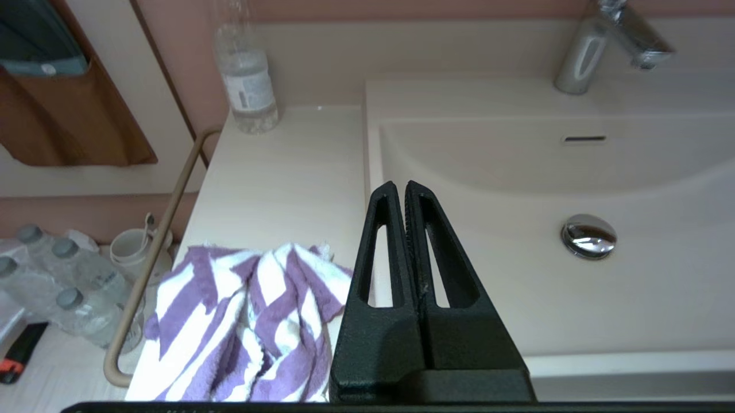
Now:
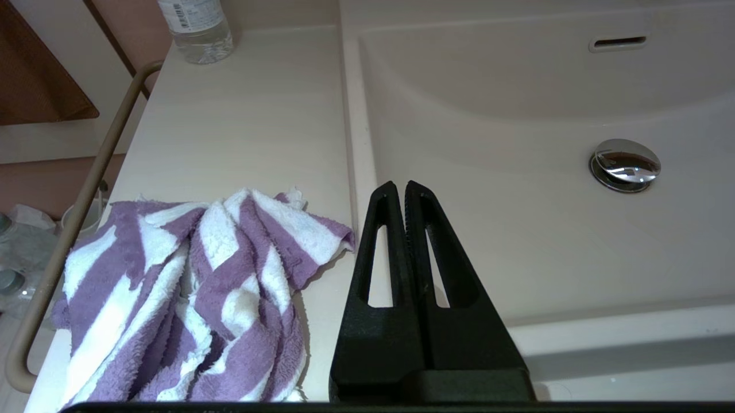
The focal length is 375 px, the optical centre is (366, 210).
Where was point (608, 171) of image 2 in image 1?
[575, 240]
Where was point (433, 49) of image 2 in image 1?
[437, 136]
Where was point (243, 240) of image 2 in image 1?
[289, 283]
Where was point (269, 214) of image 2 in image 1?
[306, 264]
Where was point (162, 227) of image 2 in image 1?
[230, 269]
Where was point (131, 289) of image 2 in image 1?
[206, 314]
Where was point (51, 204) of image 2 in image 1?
[102, 232]
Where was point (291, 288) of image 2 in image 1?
[321, 320]
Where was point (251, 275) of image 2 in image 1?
[295, 309]
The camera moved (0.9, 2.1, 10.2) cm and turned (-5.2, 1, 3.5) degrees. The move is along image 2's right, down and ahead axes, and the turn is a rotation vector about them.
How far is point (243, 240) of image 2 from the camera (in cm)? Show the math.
In image 1: (289, 283)
Lens distortion: small
With the camera's turn undone = (289, 283) rotated by (5.2, -1, -3.5) degrees = (287, 253)
Shift in x = 287 - 243 = 44 px
Pixels from centre = 287 - 366 = -79 px
Depth = (focal length * move right - pixels from centre * move ahead) / shift = (375 * 0.9 - (-79) * 10.2) / 44 = (337.5 - (-805.8)) / 44 = 1143.3 / 44 = 26.0 cm
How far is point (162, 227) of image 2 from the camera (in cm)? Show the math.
In image 1: (230, 269)
Lens distortion: small
With the camera's turn undone = (230, 269) rotated by (5.2, -1, -3.5) degrees = (227, 243)
Shift in x = 227 - 162 = 65 px
Pixels from centre = 227 - 366 = -139 px
Depth = (focal length * move right - pixels from centre * move ahead) / shift = (375 * 0.9 - (-139) * 10.2) / 65 = (337.5 - (-1417.8)) / 65 = 1755.3 / 65 = 27.0 cm
